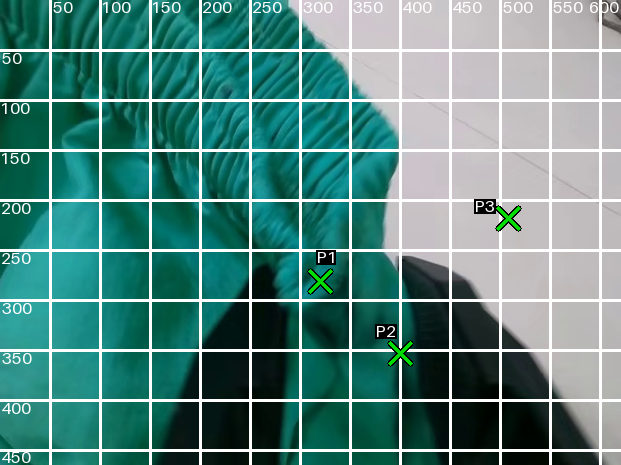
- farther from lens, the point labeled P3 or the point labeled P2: the point labeled P3
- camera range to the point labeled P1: 7 centimetres
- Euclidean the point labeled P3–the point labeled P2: 16 centimetres
